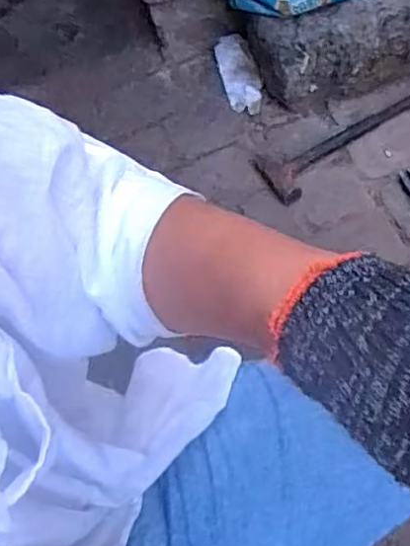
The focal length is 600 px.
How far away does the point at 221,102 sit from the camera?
1.14 metres

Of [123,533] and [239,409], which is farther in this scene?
[239,409]

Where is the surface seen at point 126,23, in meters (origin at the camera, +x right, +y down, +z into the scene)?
(-0.163, -0.544, 1.312)

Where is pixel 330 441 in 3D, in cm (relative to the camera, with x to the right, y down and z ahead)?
(11.7, 15.1, 55.3)

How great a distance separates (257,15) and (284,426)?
2.392ft

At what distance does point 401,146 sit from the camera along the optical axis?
3.403ft

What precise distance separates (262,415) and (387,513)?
0.15 m

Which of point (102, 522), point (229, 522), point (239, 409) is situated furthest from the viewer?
point (239, 409)

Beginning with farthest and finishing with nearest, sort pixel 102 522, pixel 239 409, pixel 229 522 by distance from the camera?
pixel 239 409 → pixel 229 522 → pixel 102 522

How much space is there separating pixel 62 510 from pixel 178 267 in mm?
153

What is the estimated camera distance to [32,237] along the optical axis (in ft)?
0.99

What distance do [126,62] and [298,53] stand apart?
435mm

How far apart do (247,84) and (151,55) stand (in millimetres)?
235

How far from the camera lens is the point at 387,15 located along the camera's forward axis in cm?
94.5

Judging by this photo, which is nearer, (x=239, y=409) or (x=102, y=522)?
(x=102, y=522)

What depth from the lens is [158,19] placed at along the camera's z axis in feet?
3.84

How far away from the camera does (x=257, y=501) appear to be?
512 millimetres

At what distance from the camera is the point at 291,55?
0.95 m

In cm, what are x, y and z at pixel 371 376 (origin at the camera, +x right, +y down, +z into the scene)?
(5.3, 3.2, 18.8)

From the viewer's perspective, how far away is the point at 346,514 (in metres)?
0.54

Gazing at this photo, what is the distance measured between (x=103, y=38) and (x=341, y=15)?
57.6cm

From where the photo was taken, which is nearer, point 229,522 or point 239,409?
point 229,522

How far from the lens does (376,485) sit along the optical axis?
1.813ft
